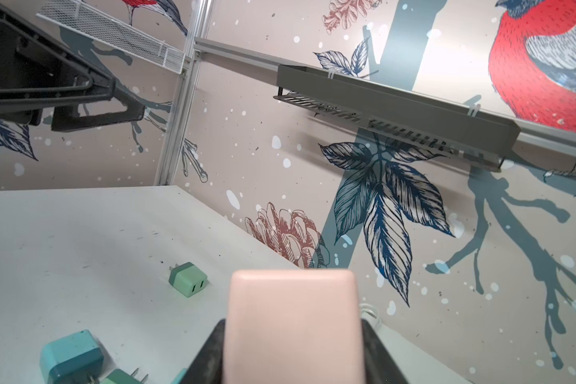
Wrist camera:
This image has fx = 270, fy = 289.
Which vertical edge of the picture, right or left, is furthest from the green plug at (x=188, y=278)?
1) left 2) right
2
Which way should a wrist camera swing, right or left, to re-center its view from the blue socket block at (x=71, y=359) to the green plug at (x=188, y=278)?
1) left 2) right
2
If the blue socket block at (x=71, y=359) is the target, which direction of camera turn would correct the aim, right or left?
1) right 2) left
2
